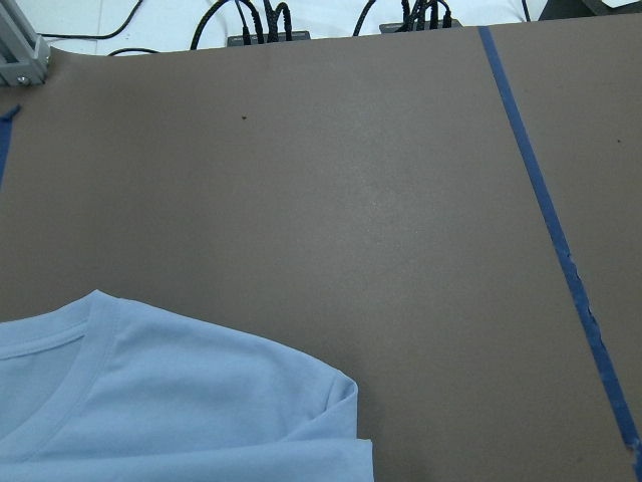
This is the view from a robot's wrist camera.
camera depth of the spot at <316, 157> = 0.355 m
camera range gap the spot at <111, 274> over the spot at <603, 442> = 0.043 m
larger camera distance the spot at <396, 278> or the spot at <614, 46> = The spot at <614, 46>
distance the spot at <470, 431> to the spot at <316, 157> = 0.215 m
